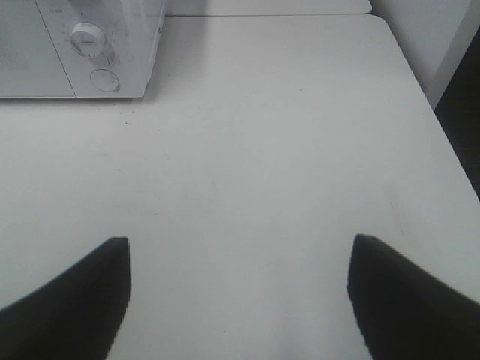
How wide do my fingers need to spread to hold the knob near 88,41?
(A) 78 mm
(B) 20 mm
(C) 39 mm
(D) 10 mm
C
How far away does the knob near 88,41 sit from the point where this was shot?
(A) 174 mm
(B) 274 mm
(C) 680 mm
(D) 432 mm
D
